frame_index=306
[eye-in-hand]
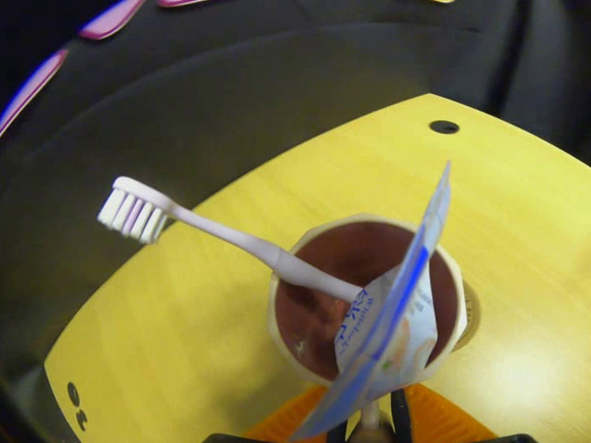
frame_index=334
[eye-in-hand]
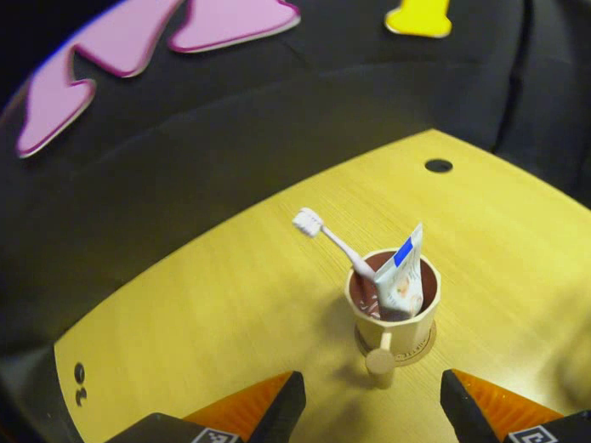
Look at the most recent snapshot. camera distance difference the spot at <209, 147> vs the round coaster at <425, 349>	125 millimetres
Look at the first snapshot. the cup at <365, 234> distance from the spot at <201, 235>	288 millimetres
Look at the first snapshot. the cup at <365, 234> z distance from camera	123 millimetres
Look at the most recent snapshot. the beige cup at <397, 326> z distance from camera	172 millimetres
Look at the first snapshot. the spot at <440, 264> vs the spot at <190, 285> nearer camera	the spot at <440, 264>
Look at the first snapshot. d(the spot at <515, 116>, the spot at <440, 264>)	723 millimetres
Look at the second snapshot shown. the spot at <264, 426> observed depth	74 millimetres
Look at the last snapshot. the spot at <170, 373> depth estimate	302 millimetres
